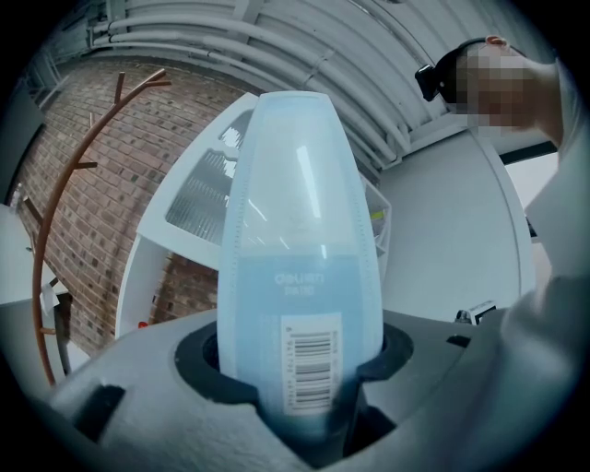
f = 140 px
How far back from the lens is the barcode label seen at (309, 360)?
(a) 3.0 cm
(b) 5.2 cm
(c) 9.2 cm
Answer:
b
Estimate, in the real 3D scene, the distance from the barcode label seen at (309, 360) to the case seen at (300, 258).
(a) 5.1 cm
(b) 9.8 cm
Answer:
a
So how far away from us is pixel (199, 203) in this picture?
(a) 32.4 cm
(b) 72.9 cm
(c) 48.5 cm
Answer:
a
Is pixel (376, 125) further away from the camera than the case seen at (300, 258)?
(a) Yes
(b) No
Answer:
a
